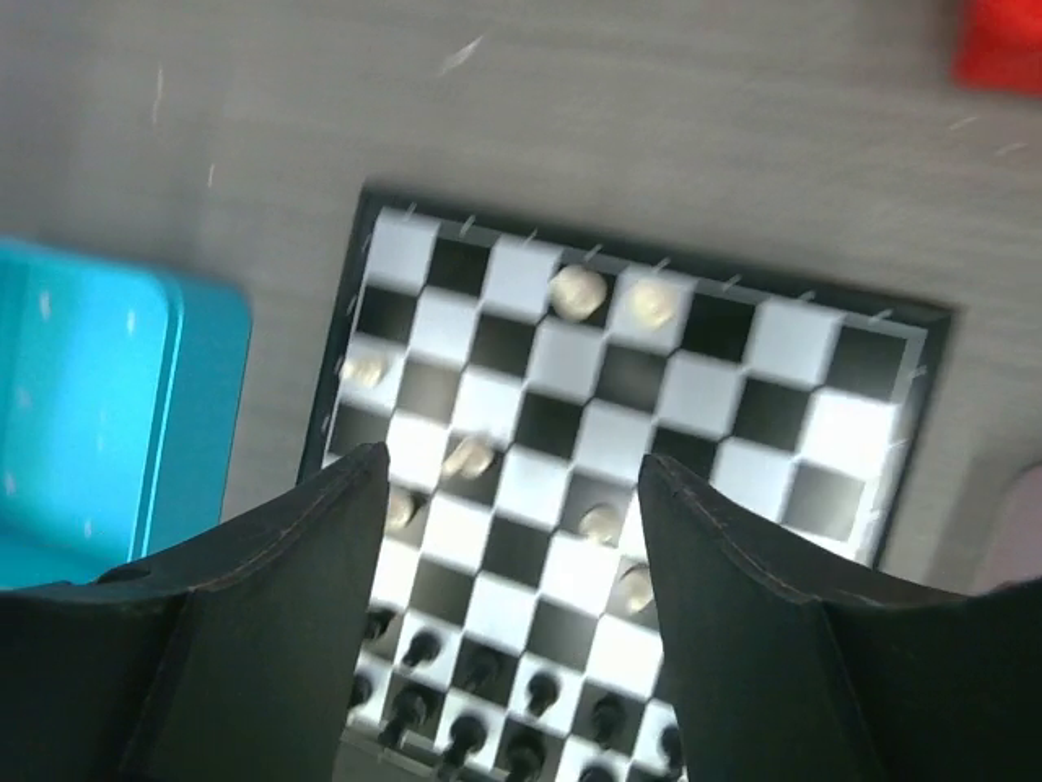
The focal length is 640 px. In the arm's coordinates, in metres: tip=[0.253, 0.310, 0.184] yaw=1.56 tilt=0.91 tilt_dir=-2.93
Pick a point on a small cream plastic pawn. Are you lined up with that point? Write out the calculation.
Small cream plastic pawn: pixel (577, 289)
Spot straight below the gripper: (605, 430)
Error right in the picture ≈ -0.012 m
Error up in the picture ≈ 0.064 m
Picture right, in the arm's axes = (cos(yaw), sin(yaw)) = (cos(1.56), sin(1.56)) = (0.011, 1.000)
Picture up, in the arm's axes = (-sin(yaw), cos(yaw)) = (-1.000, 0.011)
Move = error right · picture right + error up · picture up = -0.012 · (0.011, 1.000) + 0.064 · (-1.000, 0.011) = (-0.064, -0.011) m
New position = tip + move = (0.253, 0.310) + (-0.064, -0.011) = (0.189, 0.299) m
Length of the move = √((-0.064)² + (-0.011)²) = 0.065 m
Lined up (within 0.02 m)? 0.065 ≥ 0.02, so no
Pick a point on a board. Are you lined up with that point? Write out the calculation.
Board: pixel (783, 383)
Spot straight below the gripper: (605, 430)
Error right in the picture ≈ 0.077 m
Error up in the picture ≈ 0.022 m
Picture right, in the arm's axes = (cos(yaw), sin(yaw)) = (cos(1.56), sin(1.56)) = (0.011, 1.000)
Picture up, in the arm's axes = (-sin(yaw), cos(yaw)) = (-1.000, 0.011)
Move = error right · picture right + error up · picture up = 0.077 · (0.011, 1.000) + 0.022 · (-1.000, 0.011) = (-0.021, 0.077) m
New position = tip + move = (0.253, 0.310) + (-0.021, 0.077) = (0.232, 0.387) m
Length of the move = √((-0.021)² + 0.077²) = 0.080 m
Lined up (within 0.02 m)? 0.080 ≥ 0.02, so no
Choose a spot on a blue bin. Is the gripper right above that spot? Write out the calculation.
Blue bin: pixel (121, 357)
Spot straight below the gripper: (605, 430)
Error right in the picture ≈ -0.292 m
Error up in the picture ≈ 0.037 m
Picture right, in the arm's axes = (cos(yaw), sin(yaw)) = (cos(1.56), sin(1.56)) = (0.011, 1.000)
Picture up, in the arm's axes = (-sin(yaw), cos(yaw)) = (-1.000, 0.011)
Move = error right · picture right + error up · picture up = -0.292 · (0.011, 1.000) + 0.037 · (-1.000, 0.011) = (-0.040, -0.292) m
New position = tip + move = (0.253, 0.310) + (-0.040, -0.292) = (0.213, 0.018) m
Length of the move = √((-0.040)² + (-0.292)²) = 0.295 m
Lined up (within 0.02 m)? 0.295 ≥ 0.02, so no
